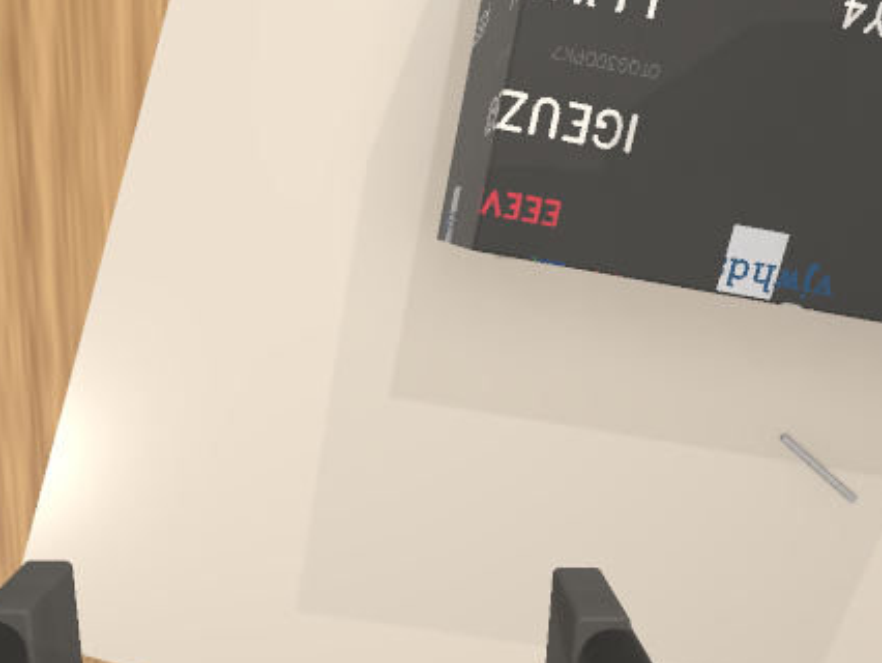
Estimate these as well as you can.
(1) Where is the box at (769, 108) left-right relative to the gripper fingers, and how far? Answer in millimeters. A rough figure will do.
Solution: 100 mm to the right
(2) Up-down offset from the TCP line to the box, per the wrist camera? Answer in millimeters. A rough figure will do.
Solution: 87 mm up
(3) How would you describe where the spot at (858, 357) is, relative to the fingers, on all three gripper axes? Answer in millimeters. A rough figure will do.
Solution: 188 mm to the right, then 11 mm up, then 173 mm forward
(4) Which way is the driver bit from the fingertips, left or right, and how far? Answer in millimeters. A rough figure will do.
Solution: 178 mm to the right
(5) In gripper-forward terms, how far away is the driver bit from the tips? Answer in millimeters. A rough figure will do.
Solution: roughly 170 mm
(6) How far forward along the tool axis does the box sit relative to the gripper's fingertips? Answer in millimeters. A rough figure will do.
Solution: roughly 83 mm
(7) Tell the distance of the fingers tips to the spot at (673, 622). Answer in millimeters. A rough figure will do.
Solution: roughly 235 mm
